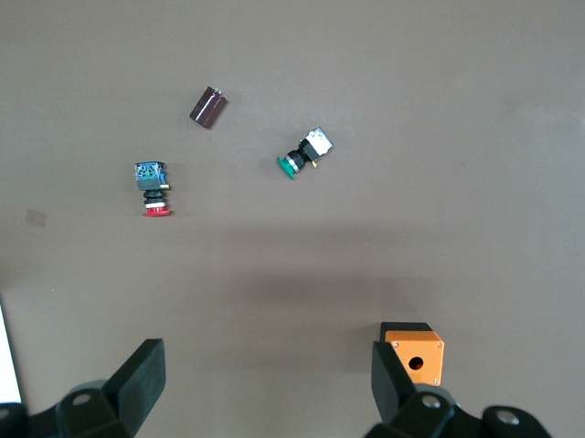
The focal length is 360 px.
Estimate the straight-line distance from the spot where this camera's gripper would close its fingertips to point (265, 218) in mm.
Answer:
384

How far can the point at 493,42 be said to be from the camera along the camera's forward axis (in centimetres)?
50.2

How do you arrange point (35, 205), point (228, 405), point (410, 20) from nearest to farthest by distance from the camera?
point (410, 20), point (35, 205), point (228, 405)

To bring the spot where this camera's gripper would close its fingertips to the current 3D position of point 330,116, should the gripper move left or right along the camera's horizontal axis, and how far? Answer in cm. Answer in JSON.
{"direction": "right", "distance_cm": 6.3}

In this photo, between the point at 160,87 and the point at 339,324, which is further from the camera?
the point at 339,324

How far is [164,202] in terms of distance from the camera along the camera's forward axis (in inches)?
20.36

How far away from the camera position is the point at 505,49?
0.503 metres

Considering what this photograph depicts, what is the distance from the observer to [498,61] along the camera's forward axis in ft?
1.660

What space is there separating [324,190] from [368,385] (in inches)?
13.18

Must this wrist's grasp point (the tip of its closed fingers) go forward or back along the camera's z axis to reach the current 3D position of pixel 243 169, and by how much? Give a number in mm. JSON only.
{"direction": "forward", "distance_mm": 366}

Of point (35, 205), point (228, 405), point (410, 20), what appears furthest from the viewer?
point (228, 405)

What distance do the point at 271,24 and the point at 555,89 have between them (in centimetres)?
42.4

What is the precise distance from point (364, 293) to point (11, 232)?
559mm

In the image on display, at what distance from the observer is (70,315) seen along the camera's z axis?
0.565m

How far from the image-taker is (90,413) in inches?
3.96

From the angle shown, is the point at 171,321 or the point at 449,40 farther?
the point at 171,321

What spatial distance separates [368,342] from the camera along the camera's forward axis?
574 mm

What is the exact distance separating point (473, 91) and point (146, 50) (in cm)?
47.7

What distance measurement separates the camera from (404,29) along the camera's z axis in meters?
0.499

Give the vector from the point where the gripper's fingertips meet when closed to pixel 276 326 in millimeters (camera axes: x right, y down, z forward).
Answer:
(-19, 111, 405)

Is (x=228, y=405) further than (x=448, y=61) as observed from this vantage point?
Yes

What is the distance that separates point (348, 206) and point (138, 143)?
0.328 meters

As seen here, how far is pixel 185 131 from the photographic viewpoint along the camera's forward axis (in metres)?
0.521

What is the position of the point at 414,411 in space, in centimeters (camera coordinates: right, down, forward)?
(3.5, 5.5, 10.1)

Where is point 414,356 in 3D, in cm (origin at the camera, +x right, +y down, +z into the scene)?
(17.5, 19.9, 51.5)

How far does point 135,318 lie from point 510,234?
60.8 cm

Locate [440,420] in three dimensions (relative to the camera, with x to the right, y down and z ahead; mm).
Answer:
(40, 55, 97)
